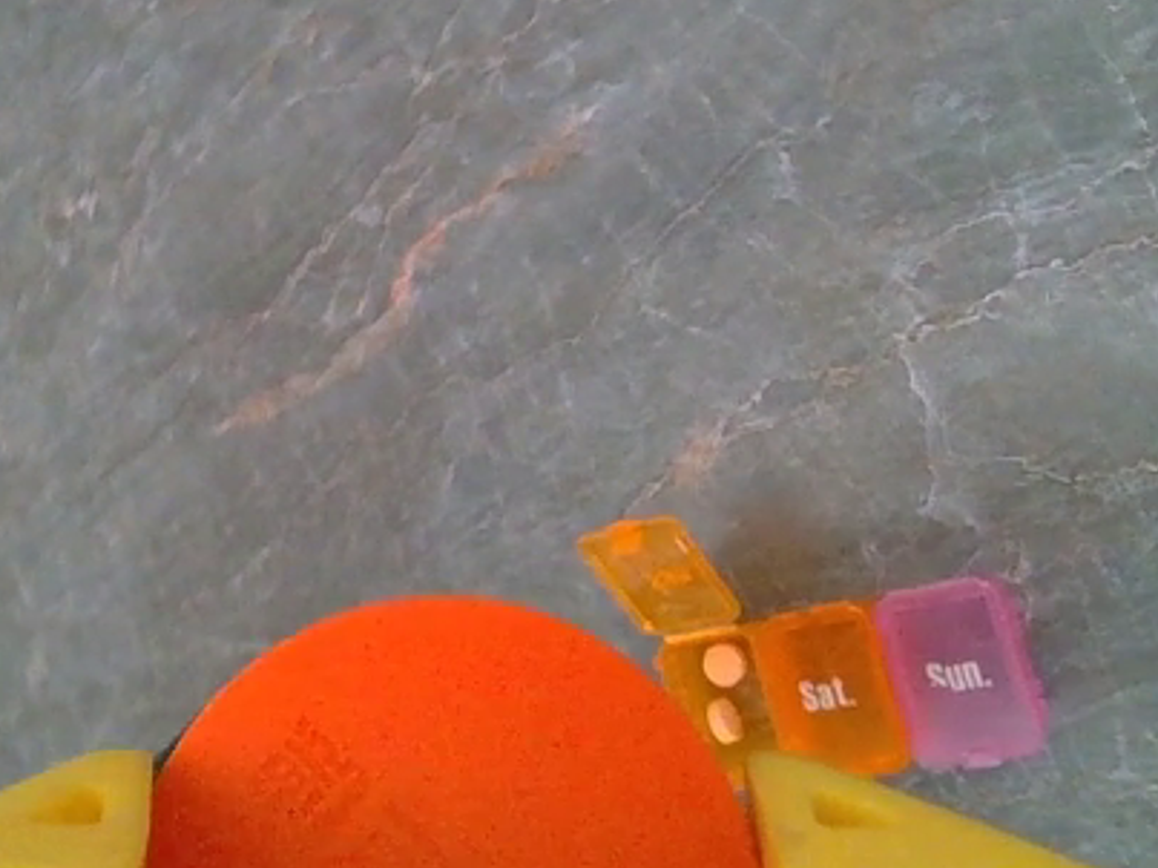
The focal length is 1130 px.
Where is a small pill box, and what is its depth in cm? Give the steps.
Location: (958, 662)
Opposite edges: (939, 584), (986, 764)
Size in pixels = √((986 − 939)² + (764 − 584)²) = 186 px
True size ≈ 4.0 cm
Depth = focal length × true size ÷ size in pixels = 1130 × 4.0 ÷ 186 = 24.3 cm
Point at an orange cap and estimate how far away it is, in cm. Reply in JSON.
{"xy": [452, 863], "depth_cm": 7.6}
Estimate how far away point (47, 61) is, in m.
0.471
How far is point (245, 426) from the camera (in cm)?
40.3
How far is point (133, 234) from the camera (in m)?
0.438
